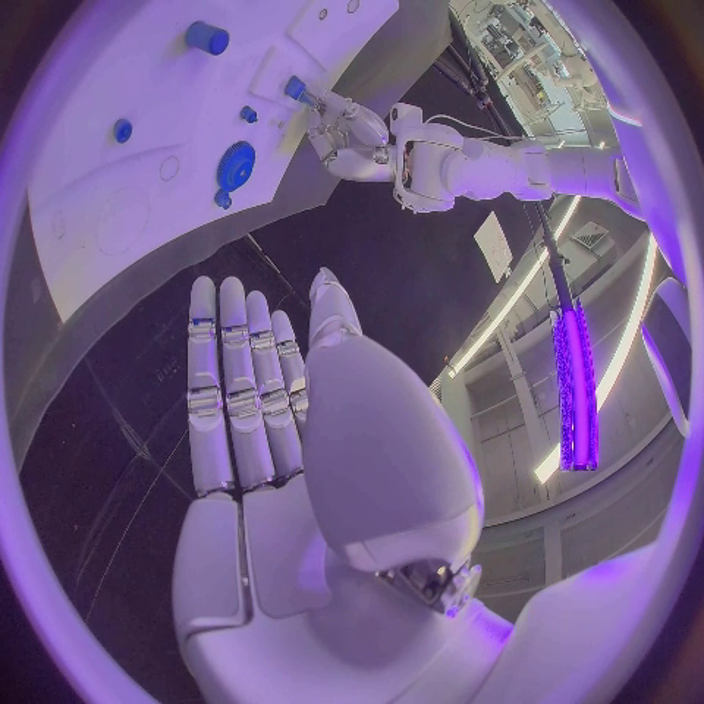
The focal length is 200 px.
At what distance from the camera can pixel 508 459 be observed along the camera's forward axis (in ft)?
6.697

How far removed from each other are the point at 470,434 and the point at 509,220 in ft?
7.930

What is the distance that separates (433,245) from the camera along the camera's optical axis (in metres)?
0.976

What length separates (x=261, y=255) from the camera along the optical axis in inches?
36.96

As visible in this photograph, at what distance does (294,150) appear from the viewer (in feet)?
0.943

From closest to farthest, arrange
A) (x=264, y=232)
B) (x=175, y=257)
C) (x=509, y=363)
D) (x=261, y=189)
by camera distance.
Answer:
(x=175, y=257) → (x=261, y=189) → (x=264, y=232) → (x=509, y=363)

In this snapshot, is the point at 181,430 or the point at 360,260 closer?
the point at 181,430

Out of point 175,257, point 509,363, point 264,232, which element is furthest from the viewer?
point 509,363

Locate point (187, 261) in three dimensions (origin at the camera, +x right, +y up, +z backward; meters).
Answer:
(-0.240, 0.107, -0.232)

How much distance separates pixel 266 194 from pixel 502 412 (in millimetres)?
3436

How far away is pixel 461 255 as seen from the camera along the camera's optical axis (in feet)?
3.247

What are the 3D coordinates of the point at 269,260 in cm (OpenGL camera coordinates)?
(-40.6, 38.2, -96.8)

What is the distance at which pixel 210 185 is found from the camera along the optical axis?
0.184m

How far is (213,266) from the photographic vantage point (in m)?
0.717

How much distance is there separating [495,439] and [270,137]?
135.74 inches

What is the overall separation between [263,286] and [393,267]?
67.2cm

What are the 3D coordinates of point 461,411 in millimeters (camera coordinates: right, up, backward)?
(1698, -722, -2582)

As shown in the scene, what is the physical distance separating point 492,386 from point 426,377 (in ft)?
8.052

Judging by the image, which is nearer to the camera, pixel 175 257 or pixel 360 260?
pixel 175 257

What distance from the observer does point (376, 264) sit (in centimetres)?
100.4

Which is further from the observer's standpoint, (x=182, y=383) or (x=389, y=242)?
(x=389, y=242)

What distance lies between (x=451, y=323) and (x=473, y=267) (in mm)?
307

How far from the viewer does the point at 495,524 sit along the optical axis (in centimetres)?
109.7
